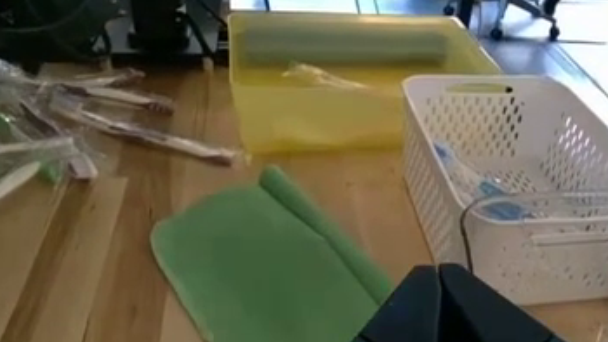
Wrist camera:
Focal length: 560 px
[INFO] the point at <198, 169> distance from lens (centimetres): 49
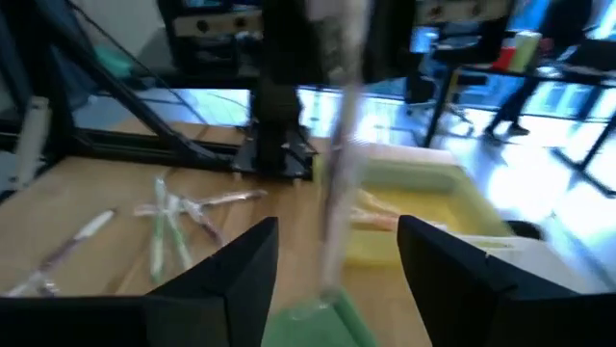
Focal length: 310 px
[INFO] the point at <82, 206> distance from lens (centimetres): 44
